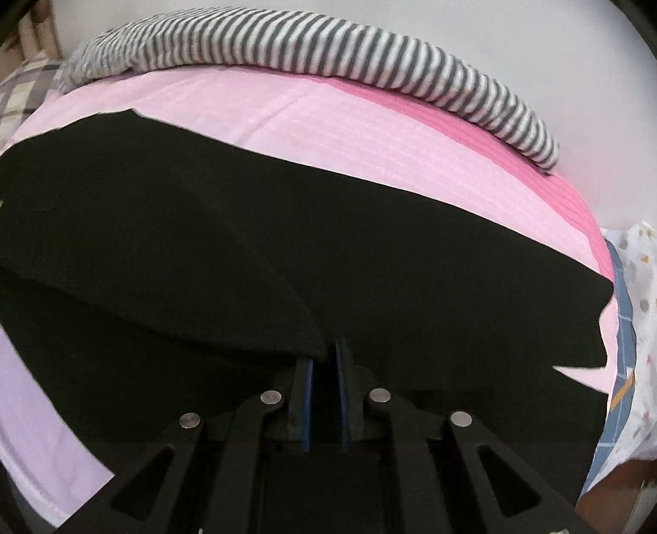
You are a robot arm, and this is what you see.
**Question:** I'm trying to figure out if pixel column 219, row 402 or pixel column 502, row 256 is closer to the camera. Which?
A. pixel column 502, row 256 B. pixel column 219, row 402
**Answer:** B.

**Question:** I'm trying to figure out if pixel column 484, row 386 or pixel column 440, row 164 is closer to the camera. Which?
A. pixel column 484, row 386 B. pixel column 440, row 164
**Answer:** A.

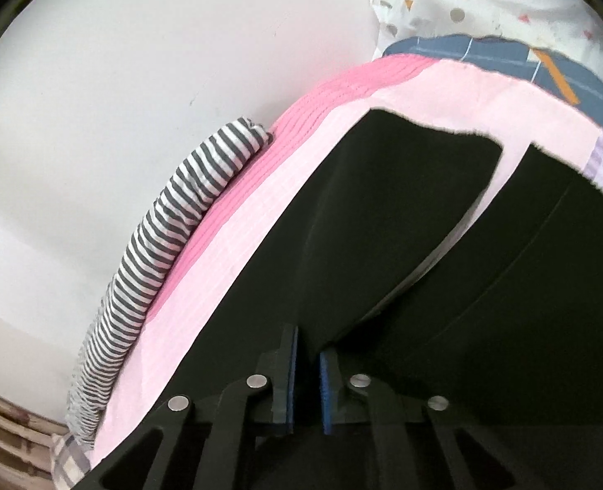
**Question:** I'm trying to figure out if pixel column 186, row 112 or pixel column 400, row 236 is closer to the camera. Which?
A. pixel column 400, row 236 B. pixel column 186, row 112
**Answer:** A.

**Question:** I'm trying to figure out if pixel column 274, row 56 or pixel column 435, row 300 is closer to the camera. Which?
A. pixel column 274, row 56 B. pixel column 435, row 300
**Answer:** B.

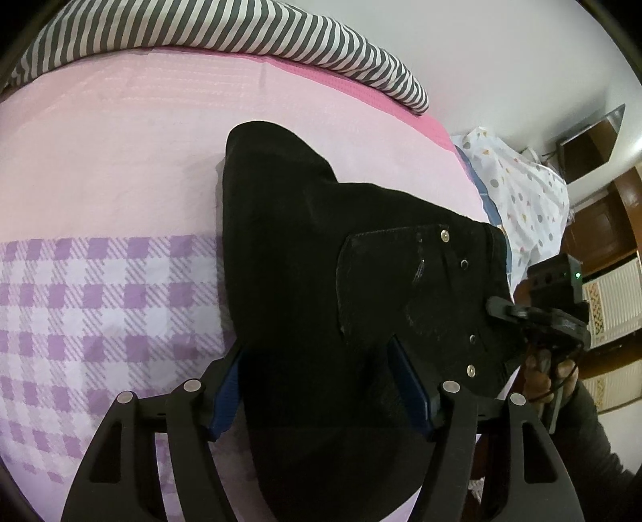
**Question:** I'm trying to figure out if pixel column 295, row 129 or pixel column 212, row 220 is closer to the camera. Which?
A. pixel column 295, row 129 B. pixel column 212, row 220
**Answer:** B.

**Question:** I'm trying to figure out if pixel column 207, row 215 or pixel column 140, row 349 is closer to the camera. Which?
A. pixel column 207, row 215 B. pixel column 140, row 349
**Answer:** B.

